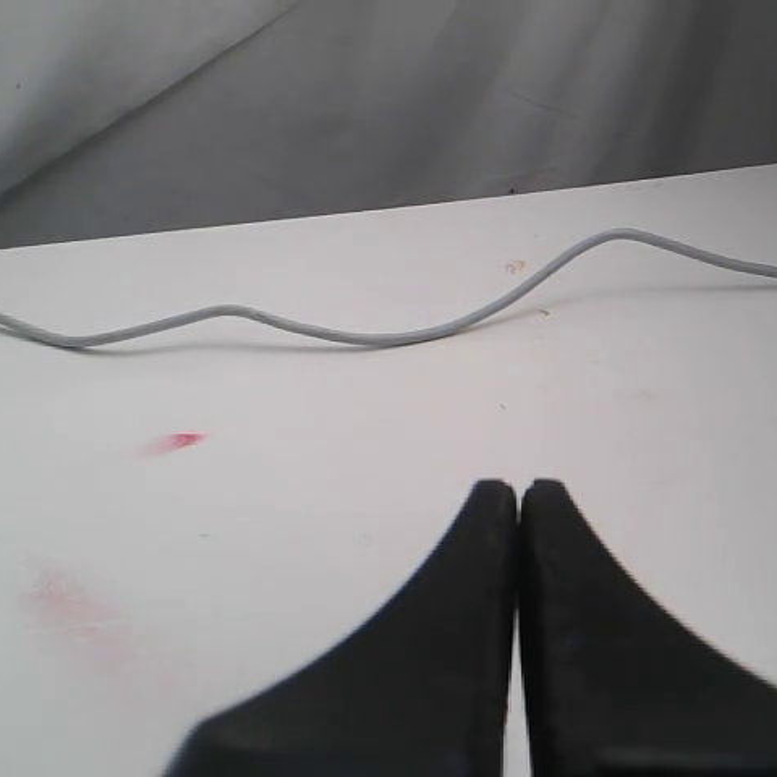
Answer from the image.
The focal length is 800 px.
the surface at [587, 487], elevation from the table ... 0cm
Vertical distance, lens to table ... 27cm
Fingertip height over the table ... 17cm
